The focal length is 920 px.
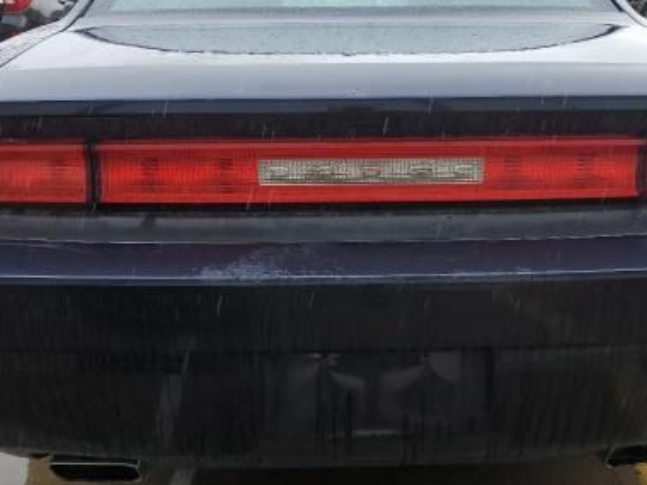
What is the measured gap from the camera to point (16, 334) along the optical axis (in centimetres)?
178

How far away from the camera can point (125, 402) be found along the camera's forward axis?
1824mm

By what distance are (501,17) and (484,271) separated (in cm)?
110

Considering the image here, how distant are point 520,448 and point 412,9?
134 centimetres

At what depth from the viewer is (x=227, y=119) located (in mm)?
1755

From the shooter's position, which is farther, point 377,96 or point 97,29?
point 97,29

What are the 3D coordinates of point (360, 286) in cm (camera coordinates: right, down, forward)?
(7, 8, 170)

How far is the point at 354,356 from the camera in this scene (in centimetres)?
175

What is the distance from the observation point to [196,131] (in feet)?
5.82

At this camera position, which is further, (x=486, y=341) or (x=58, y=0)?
(x=58, y=0)

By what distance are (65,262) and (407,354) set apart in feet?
2.20

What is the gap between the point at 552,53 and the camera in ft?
6.55

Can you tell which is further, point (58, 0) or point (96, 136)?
point (58, 0)

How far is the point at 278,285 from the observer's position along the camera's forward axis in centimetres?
171

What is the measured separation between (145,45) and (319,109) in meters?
0.65

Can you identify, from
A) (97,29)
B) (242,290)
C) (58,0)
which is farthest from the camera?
(58,0)

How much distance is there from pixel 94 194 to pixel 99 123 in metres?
0.14

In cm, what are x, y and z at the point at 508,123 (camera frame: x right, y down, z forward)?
(36, -23, 176)

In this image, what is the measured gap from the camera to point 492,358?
5.77 feet

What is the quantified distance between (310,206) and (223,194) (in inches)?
6.7

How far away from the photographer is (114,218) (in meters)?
1.82

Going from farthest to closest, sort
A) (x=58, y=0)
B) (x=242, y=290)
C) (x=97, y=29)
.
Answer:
(x=58, y=0), (x=97, y=29), (x=242, y=290)

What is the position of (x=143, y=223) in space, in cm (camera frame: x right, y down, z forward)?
(-35, -4, 181)
